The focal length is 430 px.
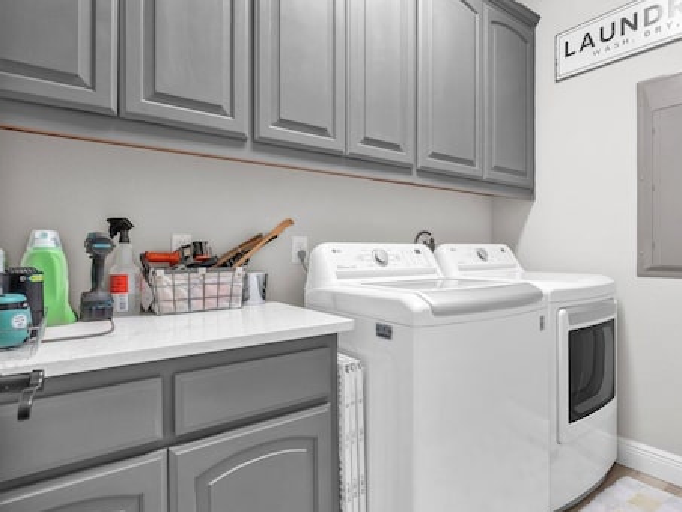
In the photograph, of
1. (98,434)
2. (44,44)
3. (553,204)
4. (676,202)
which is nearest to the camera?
(98,434)

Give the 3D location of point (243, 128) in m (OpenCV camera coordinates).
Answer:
(-0.33, -0.43, 1.47)

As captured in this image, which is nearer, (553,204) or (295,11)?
(295,11)

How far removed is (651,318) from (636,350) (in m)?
0.18

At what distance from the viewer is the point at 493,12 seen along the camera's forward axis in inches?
89.1

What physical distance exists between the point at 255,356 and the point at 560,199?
6.69ft

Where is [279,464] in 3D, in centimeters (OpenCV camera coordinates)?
(-17, 57, 118)

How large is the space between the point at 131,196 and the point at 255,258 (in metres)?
0.52

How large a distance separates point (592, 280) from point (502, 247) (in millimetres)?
650

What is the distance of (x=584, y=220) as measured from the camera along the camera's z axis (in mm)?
2309

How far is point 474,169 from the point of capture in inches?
85.0

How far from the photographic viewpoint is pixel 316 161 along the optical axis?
5.47 feet

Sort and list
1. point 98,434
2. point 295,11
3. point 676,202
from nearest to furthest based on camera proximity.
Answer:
point 98,434, point 295,11, point 676,202

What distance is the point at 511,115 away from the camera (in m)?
2.36

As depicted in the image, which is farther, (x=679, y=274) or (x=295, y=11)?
(x=679, y=274)

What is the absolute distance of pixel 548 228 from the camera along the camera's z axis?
248 cm

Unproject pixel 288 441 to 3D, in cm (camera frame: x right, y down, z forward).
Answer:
(-14, 52, 120)

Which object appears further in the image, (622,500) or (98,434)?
(622,500)

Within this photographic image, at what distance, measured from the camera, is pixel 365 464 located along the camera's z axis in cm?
135

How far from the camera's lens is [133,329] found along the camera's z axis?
124 cm

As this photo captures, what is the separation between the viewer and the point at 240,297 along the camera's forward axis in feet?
5.29

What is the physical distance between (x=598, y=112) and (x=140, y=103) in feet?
7.24

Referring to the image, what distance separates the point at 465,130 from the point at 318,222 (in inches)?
34.2
